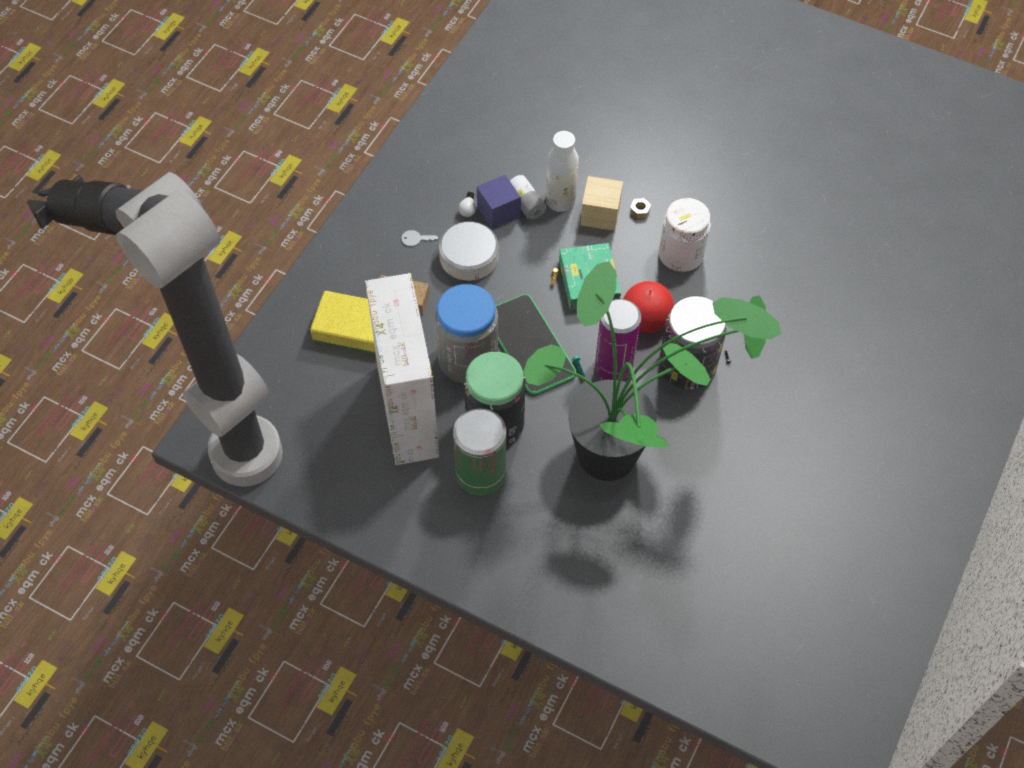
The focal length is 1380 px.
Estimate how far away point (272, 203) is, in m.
2.94
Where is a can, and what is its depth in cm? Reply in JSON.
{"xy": [624, 339], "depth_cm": 179.6}
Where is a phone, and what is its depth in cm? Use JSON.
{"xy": [527, 337], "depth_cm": 192.2}
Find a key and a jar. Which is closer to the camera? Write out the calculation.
Key: pixel (415, 238), depth ≈ 201.5 cm
Jar: pixel (464, 328), depth ≈ 178.4 cm
Comparison: 178.4 < 201.5
Closer: jar
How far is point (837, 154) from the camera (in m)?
2.10
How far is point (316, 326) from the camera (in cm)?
190.0
